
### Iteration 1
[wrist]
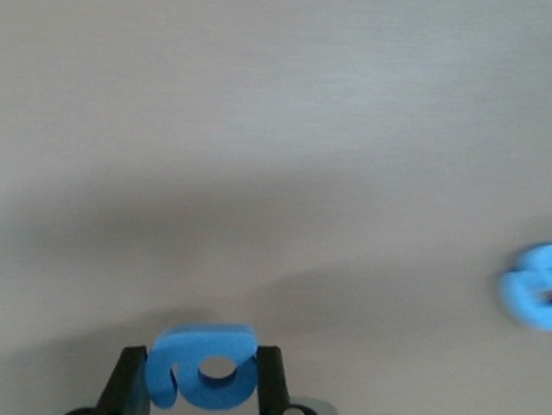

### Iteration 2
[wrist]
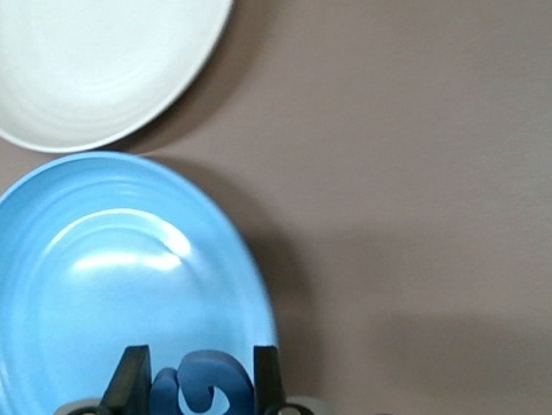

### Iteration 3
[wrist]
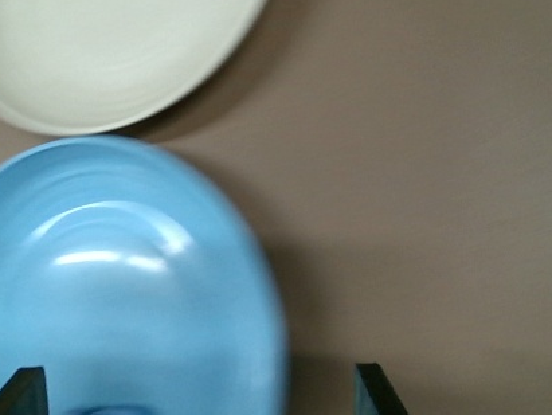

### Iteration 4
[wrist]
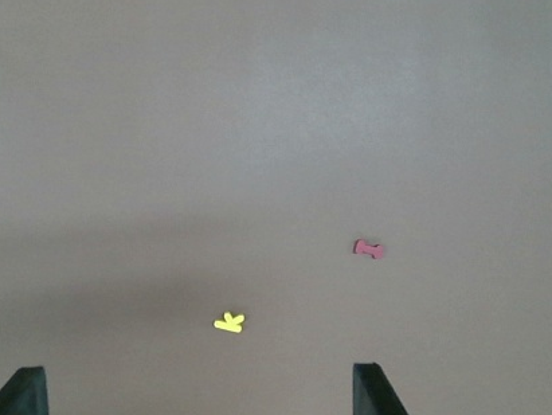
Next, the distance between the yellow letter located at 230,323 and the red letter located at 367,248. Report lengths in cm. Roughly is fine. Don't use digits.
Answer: nineteen centimetres
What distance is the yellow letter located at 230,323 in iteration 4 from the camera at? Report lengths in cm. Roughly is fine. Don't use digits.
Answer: sixty-three centimetres
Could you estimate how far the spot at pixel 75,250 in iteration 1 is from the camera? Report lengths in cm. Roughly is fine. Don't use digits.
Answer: twenty centimetres
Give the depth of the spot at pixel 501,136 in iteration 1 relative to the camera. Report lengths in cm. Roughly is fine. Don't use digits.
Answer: nineteen centimetres
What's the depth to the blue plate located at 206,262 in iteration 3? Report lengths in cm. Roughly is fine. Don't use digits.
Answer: twenty-five centimetres
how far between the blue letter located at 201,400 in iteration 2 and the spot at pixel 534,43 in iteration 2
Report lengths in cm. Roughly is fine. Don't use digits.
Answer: twenty centimetres
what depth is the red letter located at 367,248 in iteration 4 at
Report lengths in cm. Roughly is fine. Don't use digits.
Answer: sixty-three centimetres
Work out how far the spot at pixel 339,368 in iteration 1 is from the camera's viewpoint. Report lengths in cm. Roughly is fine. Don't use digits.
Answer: twenty centimetres
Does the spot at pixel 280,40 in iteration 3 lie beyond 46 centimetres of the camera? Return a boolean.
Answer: false
